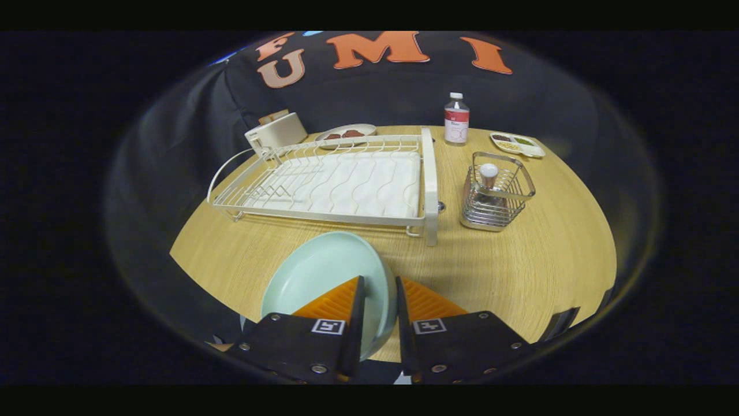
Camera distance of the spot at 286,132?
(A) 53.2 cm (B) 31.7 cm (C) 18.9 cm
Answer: A
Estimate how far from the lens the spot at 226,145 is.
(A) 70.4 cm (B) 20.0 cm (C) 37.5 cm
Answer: A
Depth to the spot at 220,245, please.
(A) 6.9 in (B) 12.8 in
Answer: B
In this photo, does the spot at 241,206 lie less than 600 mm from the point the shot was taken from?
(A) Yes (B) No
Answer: A
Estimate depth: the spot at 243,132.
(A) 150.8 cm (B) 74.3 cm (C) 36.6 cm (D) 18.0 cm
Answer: B
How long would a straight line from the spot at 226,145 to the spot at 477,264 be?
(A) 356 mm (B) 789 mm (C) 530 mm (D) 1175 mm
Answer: D
